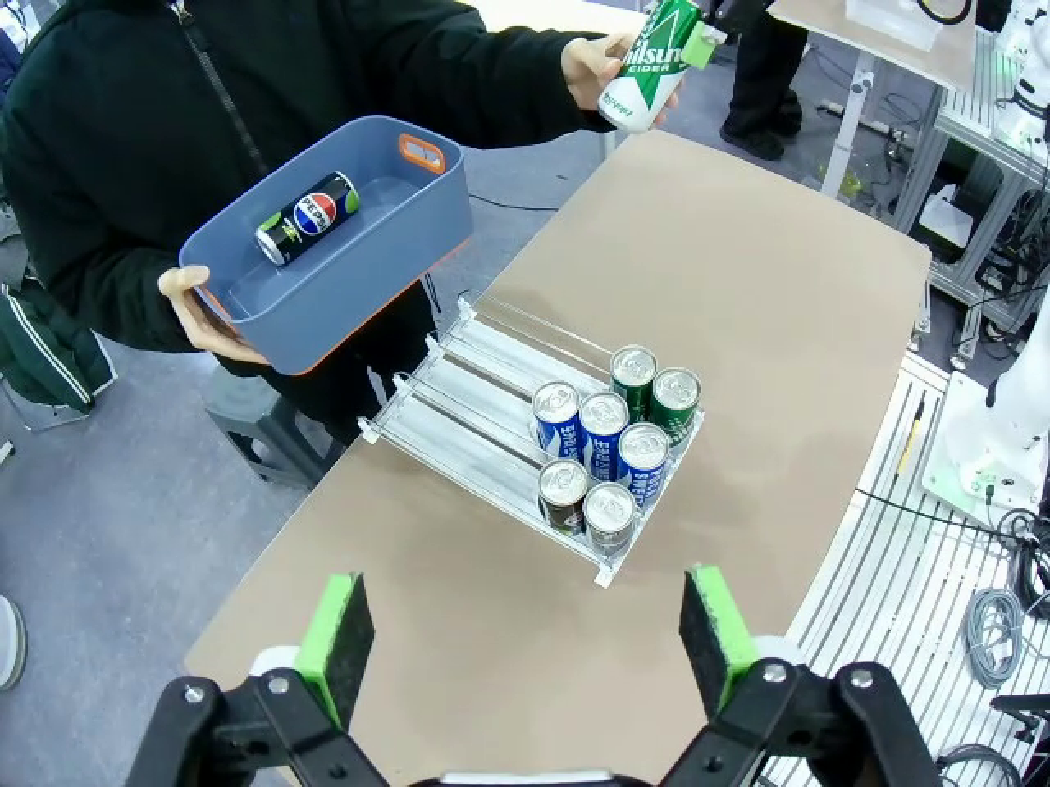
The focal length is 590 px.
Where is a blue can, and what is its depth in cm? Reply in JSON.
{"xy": [555, 402], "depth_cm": 61.9}
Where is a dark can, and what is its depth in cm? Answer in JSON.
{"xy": [563, 476], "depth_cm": 59.3}
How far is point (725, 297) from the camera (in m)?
0.83
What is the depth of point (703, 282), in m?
0.84
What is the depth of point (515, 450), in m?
0.74
